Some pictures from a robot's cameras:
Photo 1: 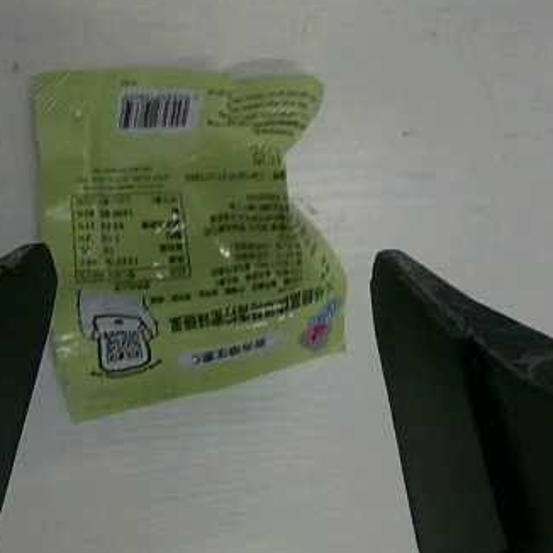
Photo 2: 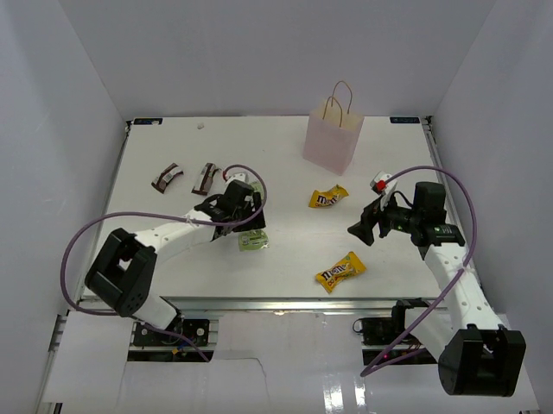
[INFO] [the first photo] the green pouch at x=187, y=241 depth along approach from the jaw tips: 2cm
